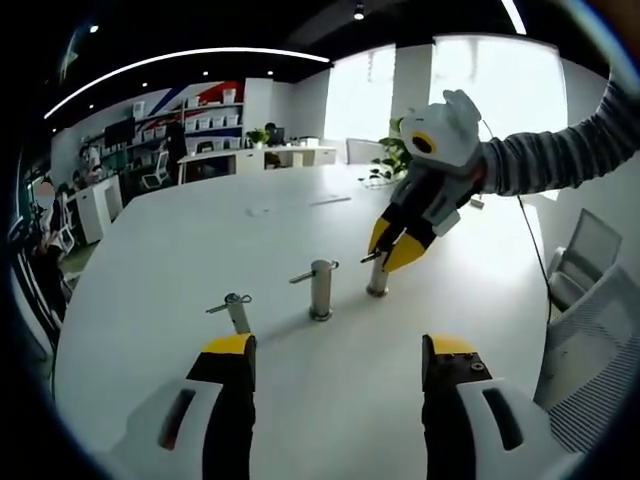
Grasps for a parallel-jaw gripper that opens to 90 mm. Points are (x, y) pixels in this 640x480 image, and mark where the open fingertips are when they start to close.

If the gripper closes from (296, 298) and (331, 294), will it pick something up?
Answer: No

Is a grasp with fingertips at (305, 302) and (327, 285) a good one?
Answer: No

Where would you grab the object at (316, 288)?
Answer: [[307, 282], [334, 299]]

